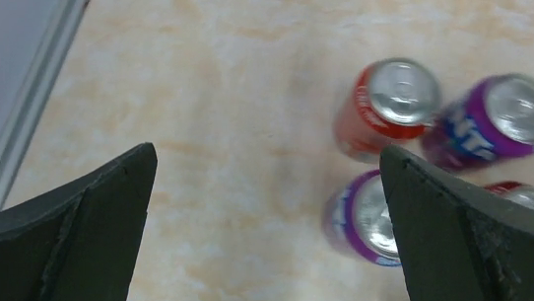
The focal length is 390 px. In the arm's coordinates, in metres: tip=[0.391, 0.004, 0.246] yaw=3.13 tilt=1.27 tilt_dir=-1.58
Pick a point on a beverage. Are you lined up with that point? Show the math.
Beverage: at (393, 99)
Going straight down, the gripper lands at: (267, 220)
Offset right in the image ≈ 0.089 m
Offset up in the image ≈ 0.071 m
Image right, in the arm's axes = (cos(yaw), sin(yaw)) = (cos(3.13), sin(3.13)) = (-1.000, 0.012)
Image up, in the arm's axes = (-sin(yaw), cos(yaw)) = (-0.012, -1.000)
Move = offset right × image right + offset up × image up = 0.089 × (-1.000, 0.012) + 0.071 × (-0.012, -1.000) = (-0.090, -0.070) m
Target = tip + move = (0.391, 0.004) + (-0.090, -0.070) = (0.301, -0.066) m
Distance to move = √((-0.090)² + (-0.070)²) = 0.114 m
Lined up (within 0.02 m)? 0.114 ≥ 0.02, so no
